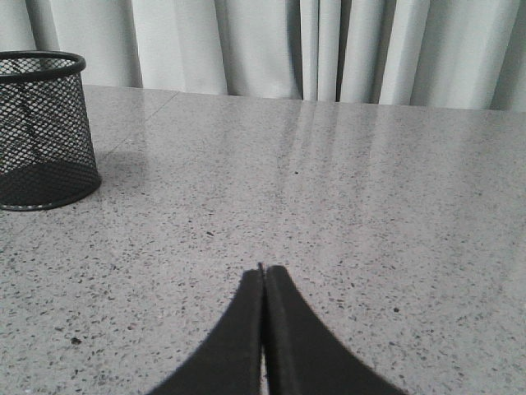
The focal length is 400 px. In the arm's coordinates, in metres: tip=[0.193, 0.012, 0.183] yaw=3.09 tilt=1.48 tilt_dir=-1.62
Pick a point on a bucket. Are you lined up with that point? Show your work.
Bucket: pixel (42, 131)
Where the gripper would land if lowered vertically: below the picture
Offset right in the picture: about -0.147 m
Offset up in the picture: about 0.170 m
Picture right, in the arm's axes = (cos(yaw), sin(yaw)) = (cos(3.09), sin(3.09)) = (-0.999, 0.052)
Picture up, in the arm's axes = (-sin(yaw), cos(yaw)) = (-0.052, -0.999)
Move = offset right * picture right + offset up * picture up = -0.147 * (-0.999, 0.052) + 0.170 * (-0.052, -0.999) = (0.138, -0.177) m
New position = tip + move = (0.193, 0.012) + (0.138, -0.177) = (0.331, -0.165) m
Length of the move = sqrt(0.138^2 + (-0.177)^2) = 0.224 m
Lined up (within 0.02 m)? 0.224 >= 0.02, so no
